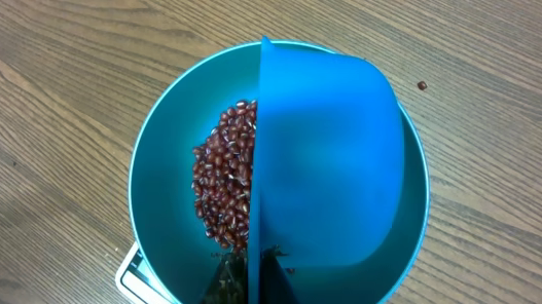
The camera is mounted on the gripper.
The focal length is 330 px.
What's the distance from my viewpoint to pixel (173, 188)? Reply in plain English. Along the camera's viewing axis, pixel (173, 188) is 22.4 cm out.
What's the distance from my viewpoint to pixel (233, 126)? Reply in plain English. Along the camera's viewing axis, pixel (233, 126) is 23.6 cm out.
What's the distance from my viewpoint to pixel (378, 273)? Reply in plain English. Along the camera's viewing axis, pixel (378, 273) is 18.8 cm out.
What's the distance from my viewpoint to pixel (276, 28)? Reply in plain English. Along the camera's viewing axis, pixel (276, 28) is 29.8 cm out.
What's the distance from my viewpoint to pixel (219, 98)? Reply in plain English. Along the camera's viewing axis, pixel (219, 98) is 22.8 cm out.
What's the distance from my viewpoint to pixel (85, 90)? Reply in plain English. Along the camera's viewing axis, pixel (85, 90) is 30.8 cm out.
